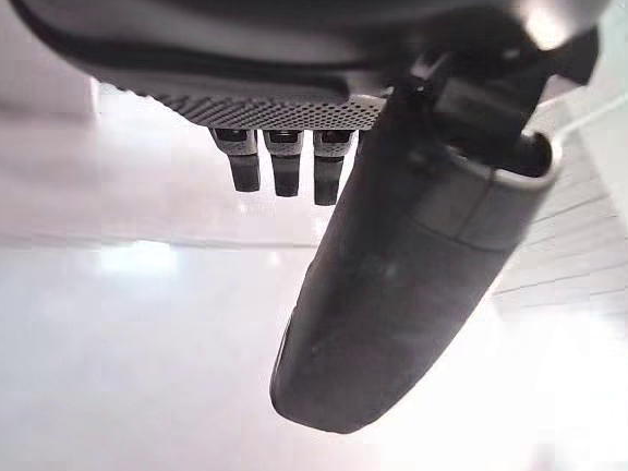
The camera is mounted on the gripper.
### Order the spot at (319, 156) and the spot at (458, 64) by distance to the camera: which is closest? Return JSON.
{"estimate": "spot at (458, 64)"}

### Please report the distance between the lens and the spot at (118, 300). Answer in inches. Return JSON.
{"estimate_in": 26.2}

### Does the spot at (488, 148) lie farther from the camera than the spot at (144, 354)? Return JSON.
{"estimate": false}

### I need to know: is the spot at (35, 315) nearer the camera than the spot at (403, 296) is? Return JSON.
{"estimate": false}

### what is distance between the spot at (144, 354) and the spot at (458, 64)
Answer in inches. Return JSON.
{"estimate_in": 29.4}

